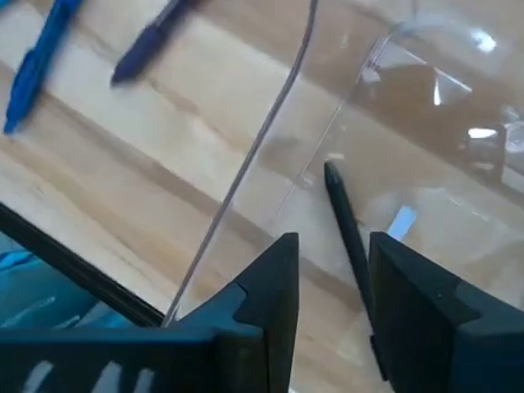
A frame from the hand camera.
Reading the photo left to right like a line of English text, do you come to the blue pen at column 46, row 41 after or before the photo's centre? before
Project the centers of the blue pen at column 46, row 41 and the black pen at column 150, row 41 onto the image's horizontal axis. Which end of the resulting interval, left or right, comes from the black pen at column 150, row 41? right
